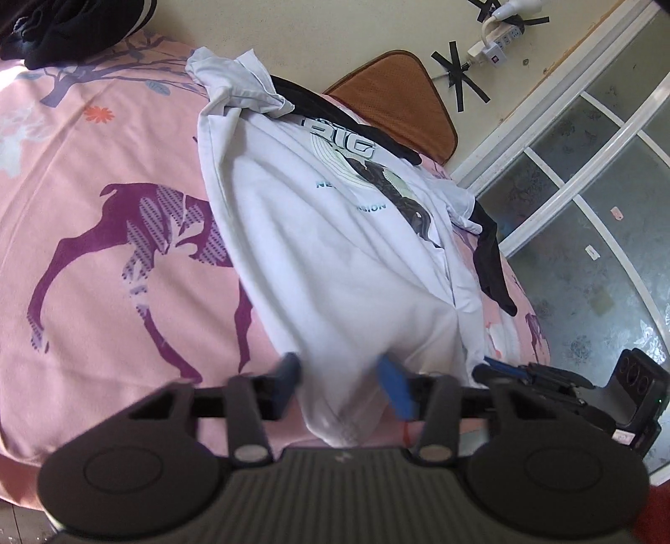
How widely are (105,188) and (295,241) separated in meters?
0.137

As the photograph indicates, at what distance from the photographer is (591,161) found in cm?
53.8

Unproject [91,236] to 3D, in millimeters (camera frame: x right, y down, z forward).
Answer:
(-139, -29, 130)

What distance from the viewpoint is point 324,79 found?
54.1cm

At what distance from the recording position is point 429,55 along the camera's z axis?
0.536m

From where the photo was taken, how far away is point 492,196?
82.7 cm

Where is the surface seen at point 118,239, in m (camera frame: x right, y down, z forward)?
(-0.126, -0.027, 0.141)

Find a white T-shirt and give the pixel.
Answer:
(335, 251)

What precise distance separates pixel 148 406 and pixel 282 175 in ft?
0.749

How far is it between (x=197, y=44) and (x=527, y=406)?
2.160 ft

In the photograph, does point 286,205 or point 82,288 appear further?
point 286,205

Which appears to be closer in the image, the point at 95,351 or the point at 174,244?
the point at 95,351

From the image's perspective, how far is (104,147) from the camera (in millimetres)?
163

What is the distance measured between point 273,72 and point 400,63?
266 mm

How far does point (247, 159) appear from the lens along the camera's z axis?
0.246 m

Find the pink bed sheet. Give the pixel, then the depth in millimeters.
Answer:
[105, 209], 143 millimeters

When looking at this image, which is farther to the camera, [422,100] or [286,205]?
[422,100]

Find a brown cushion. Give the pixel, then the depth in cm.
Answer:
(398, 96), 60.3 cm

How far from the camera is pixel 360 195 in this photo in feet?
1.067

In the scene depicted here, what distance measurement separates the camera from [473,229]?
547mm
